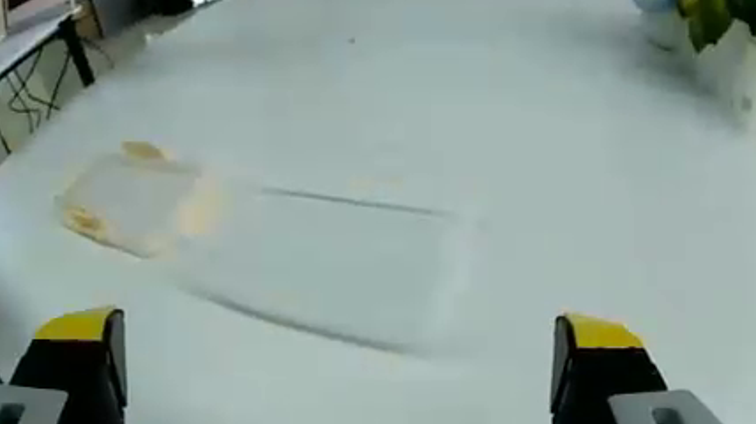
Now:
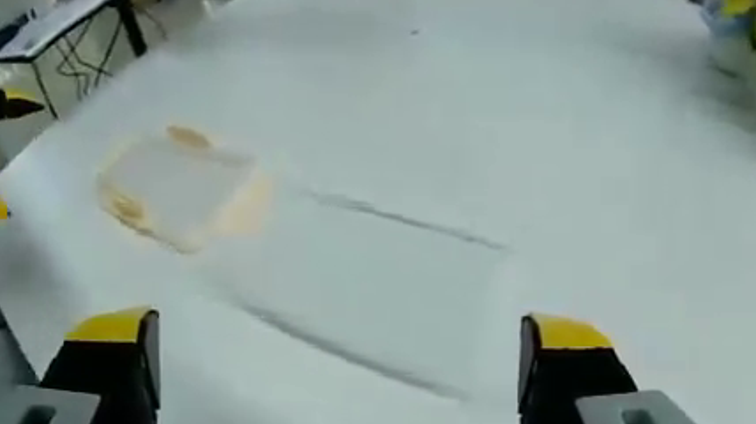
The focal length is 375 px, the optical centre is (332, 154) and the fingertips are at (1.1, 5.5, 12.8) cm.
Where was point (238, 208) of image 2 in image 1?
[196, 210]
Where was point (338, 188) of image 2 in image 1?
[293, 182]
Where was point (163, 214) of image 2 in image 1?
[122, 224]
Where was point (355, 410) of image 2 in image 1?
[326, 382]
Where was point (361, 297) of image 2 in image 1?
[321, 276]
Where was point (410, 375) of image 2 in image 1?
[374, 340]
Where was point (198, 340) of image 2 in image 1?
[164, 336]
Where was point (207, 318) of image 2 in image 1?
[171, 314]
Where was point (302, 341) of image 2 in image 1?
[269, 322]
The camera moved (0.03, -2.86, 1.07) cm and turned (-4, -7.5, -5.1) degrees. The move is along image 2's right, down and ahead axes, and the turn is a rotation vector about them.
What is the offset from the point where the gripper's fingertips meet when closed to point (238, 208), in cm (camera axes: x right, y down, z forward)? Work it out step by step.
Match in image 1: (196, 210)
Lens distortion: small
With the camera's turn undone = (196, 210) rotated by (4, 7.5, 5.1) degrees = (247, 172)
Shift in y = 172 − 208 = -36 px
Pixels from centre = 172 − 154 = 18 px
Depth = (focal length × move down − pixels from centre × move ahead) / shift = (375 × (-2.86) − 18 × 1.07) / (-36) = (-1072.5 − 19.26) / (-36) = -1091.76 / (-36) = 30.3 cm
Right of the camera ≈ -7.9 cm
Down from the camera ≈ 4.5 cm
Offset = (right, down, depth) − fingertips = (-7.9, 4.5, 30.3) − (1.1, 5.5, 12.8) = (-9.0, -1.0, 17.5) cm
Would the fingertips close on that exact spot? no
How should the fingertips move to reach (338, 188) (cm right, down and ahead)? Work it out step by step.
Match in image 1: (293, 182)
Lens distortion: small
With the camera's turn undone = (293, 182) rotated by (4, 7.5, 5.1) degrees = (341, 154)
Shift in y = 154 − 188 = -34 px
Pixels from centre = 154 − 154 = 0 px
Depth = (focal length × move down − pixels from centre × move ahead) / shift = (375 × (-2.86) − 0 × 1.07) / (-34) = (-1072.5 − 0) / (-34) = -1072.5 / (-34) = 31.5 cm
Right of the camera = (x − centre x) × depth / focal length = (338 − 332) × 31.5 / 375 = 0.5 cm
Down from the camera = (y − centre y) × depth / focal length = (188 − 154) × 31.5 / 375 = 2.9 cm
Offset = (right, down, depth) − fingertips = (0.5, 2.9, 31.5) − (1.1, 5.5, 12.8) = (-0.6, -2.6, 18.7) cm
Would the fingertips close on that exact spot? no
